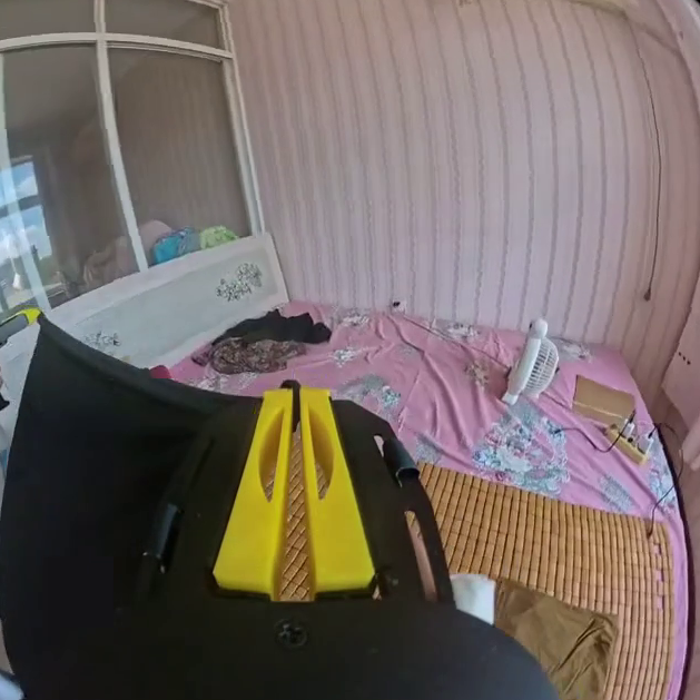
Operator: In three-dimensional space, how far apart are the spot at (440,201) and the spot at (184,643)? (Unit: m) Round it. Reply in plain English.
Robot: They're about 1.9 m apart.
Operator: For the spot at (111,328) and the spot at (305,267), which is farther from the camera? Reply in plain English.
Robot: The spot at (305,267) is farther.
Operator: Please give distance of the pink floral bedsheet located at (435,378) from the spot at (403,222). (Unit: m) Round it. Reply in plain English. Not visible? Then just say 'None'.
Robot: roughly 1.0 m
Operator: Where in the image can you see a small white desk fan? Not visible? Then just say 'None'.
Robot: (532,362)
